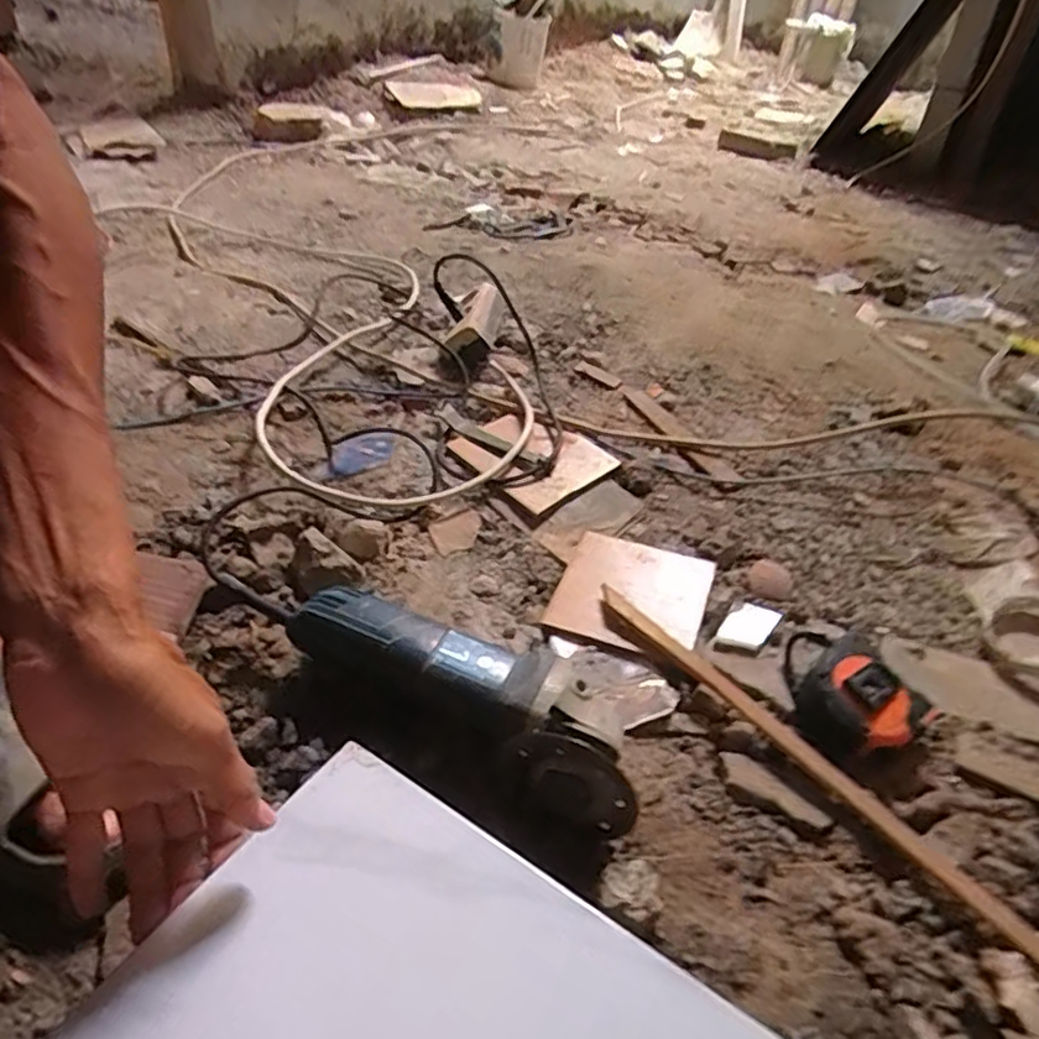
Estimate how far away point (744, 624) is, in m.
0.637
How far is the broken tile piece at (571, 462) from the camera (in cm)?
79.2
